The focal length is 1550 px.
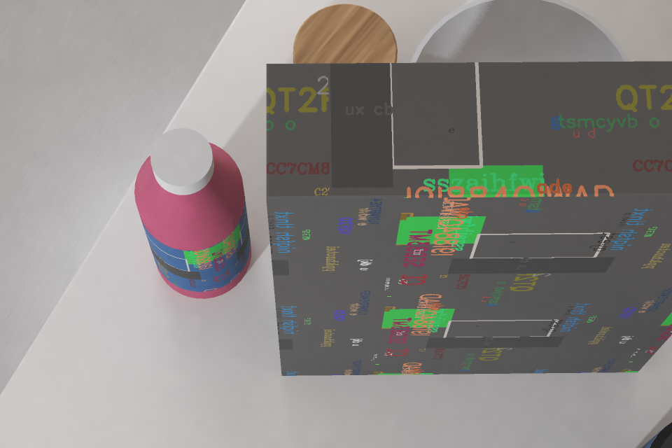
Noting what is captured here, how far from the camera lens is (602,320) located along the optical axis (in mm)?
766

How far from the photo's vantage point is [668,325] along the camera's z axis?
0.777 metres

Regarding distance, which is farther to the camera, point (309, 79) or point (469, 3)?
point (469, 3)

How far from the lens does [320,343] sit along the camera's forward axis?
0.803 meters

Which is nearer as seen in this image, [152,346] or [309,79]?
[309,79]

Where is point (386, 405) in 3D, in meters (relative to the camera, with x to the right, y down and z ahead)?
(0.028, 0.102, 0.871)

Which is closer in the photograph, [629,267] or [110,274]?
[629,267]

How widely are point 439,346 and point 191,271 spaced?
14.0cm

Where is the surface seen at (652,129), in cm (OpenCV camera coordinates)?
(12.1, -3.6, 59.4)

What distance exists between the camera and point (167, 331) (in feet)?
2.895

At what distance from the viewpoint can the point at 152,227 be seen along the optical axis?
78.6 centimetres

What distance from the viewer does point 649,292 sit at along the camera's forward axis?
2.351 ft

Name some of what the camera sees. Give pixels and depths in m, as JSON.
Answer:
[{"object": "bottle", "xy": [194, 214], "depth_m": 0.772}]

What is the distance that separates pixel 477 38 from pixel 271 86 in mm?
349

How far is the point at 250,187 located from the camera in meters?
0.910

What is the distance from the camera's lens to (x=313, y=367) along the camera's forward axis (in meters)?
0.855

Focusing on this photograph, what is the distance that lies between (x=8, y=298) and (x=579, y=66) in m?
1.272

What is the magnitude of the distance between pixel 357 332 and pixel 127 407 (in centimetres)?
16.2
